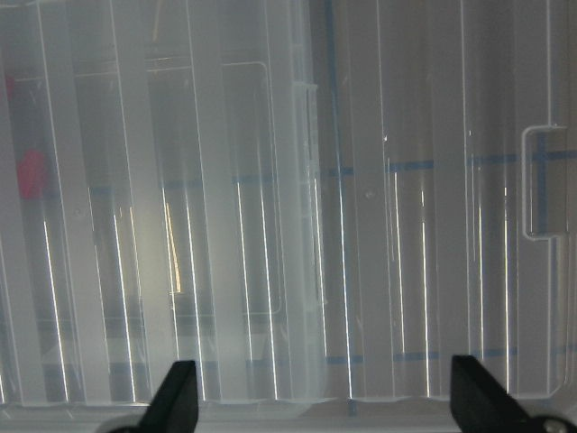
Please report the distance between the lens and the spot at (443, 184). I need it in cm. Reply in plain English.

From the viewpoint of this photo, the spot at (443, 184) is 50.6 centimetres away.

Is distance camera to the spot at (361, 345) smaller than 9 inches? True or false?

false

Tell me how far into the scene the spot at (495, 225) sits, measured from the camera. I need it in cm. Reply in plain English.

The z-distance from the camera to the spot at (495, 225) is 50.9 centimetres.

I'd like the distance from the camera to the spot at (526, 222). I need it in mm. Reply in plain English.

In camera coordinates, the spot at (526, 222) has a depth of 507 millimetres.

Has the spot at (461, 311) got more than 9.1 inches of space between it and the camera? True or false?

true

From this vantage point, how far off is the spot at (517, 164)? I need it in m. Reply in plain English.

The spot at (517, 164) is at a depth of 0.499 metres.

